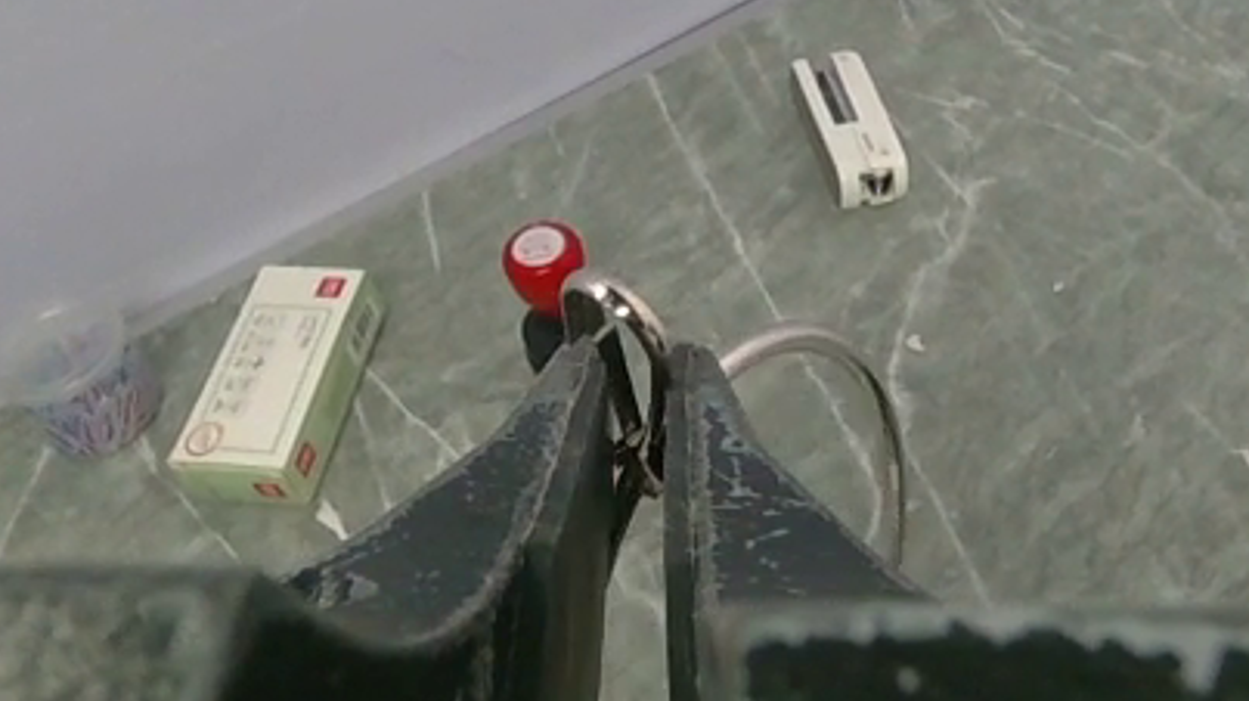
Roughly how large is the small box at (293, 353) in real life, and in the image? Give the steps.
True size ≈ 11.6 cm
Endpoints: (232, 499), (330, 268)
Apparent size = sqrt((330 - 232)^2 + (499 - 268)^2) = 251 px
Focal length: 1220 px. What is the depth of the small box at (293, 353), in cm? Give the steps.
Depth = focal length * true size / apparent size = 1220 * 11.6 / 251 = 56.4 cm
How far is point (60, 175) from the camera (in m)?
0.587
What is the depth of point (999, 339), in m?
0.561
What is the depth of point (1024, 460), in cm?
51.4
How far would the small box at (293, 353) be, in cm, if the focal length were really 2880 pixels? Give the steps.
Depth = focal length * true size / apparent size = 2880 * 11.6 / 251 = 133.1 cm
